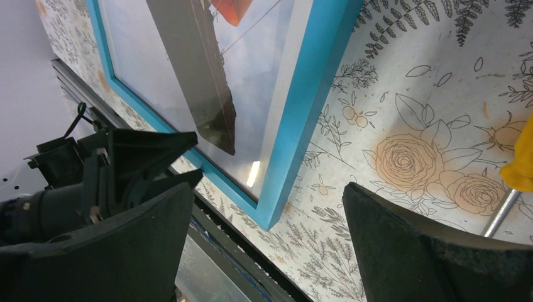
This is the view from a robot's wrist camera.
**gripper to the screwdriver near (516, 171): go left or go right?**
Right.

